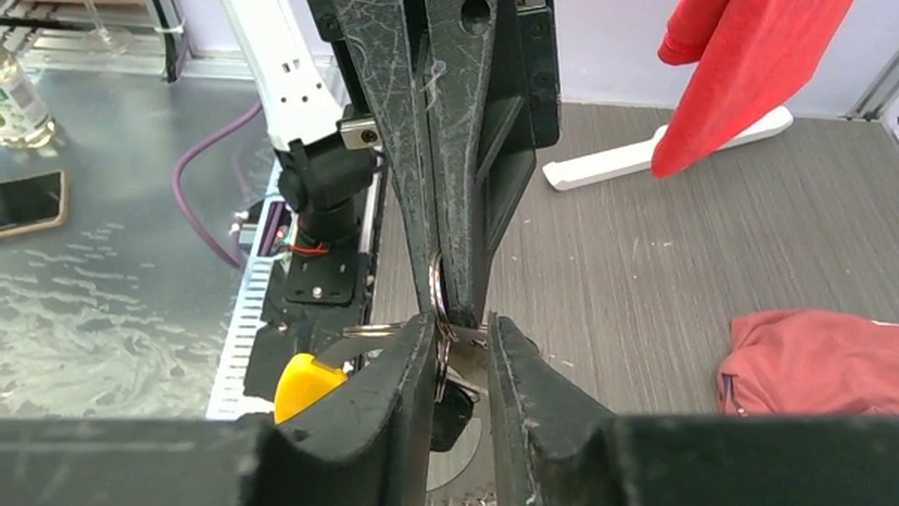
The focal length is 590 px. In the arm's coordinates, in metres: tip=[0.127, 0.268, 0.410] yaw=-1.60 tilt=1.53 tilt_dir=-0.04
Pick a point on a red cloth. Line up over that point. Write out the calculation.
Red cloth: pixel (756, 18)
Going straight down, the gripper lands at: (460, 327)
Error right in the image ≈ 0.214 m
Error up in the image ≈ 0.305 m
Image right, in the arm's axes = (cos(yaw), sin(yaw)) = (cos(-1.60), sin(-1.60)) = (-0.029, -1.000)
Image up, in the arm's axes = (-sin(yaw), cos(yaw)) = (1.000, -0.029)
Move = error right × image right + error up × image up = 0.214 × (-0.029, -1.000) + 0.305 × (1.000, -0.029) = (0.299, -0.223) m
New position = tip + move = (0.127, 0.268) + (0.299, -0.223) = (0.426, 0.045) m
Distance to move = √(0.299² + (-0.223)²) = 0.373 m
Lined up before the move (within 0.02 m)? 0.373 ≥ 0.02, so no
